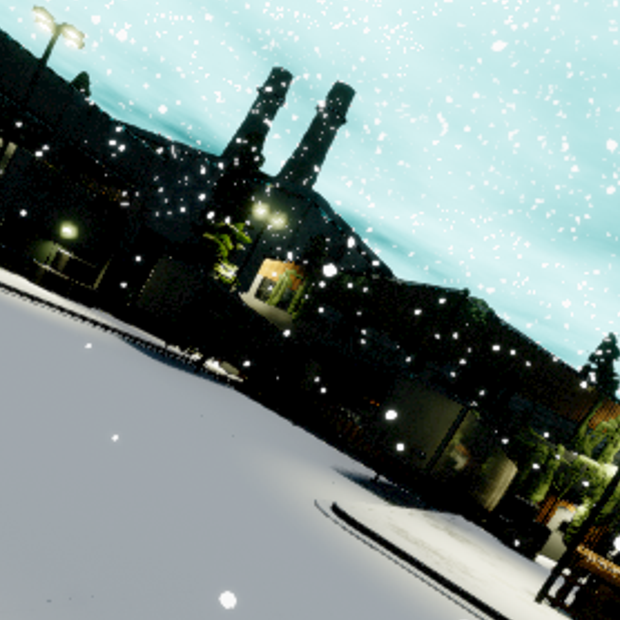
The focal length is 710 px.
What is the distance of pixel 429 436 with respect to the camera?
81.9 feet

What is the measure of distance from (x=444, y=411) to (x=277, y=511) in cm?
1201

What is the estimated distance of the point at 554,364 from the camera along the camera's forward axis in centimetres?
3926

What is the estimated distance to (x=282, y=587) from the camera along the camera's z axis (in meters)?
9.62

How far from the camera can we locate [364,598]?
11.4 meters

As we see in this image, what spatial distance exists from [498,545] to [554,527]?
10991mm

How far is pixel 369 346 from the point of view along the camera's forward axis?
43.3 m

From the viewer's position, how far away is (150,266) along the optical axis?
3880 cm

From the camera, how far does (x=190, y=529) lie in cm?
988

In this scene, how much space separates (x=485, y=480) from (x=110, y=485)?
25615 mm

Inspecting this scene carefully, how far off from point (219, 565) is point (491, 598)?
9.03m

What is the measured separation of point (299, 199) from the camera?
217 feet

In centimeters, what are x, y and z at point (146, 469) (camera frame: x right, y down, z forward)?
(-282, 276, 1177)

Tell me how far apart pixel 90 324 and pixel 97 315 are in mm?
3429

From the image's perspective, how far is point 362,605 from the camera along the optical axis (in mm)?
10950

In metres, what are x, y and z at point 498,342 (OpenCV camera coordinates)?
(9.52, 2.03, 40.57)

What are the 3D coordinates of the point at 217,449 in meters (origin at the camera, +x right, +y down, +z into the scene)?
(-2.31, 3.48, 17.29)
